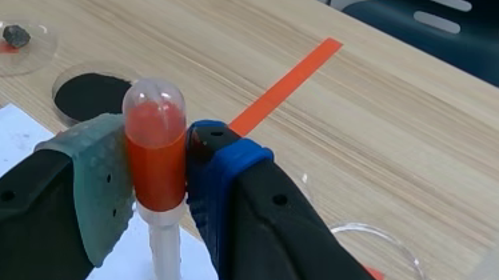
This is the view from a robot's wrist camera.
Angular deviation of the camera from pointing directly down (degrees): 45
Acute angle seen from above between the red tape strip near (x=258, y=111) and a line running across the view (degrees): 56
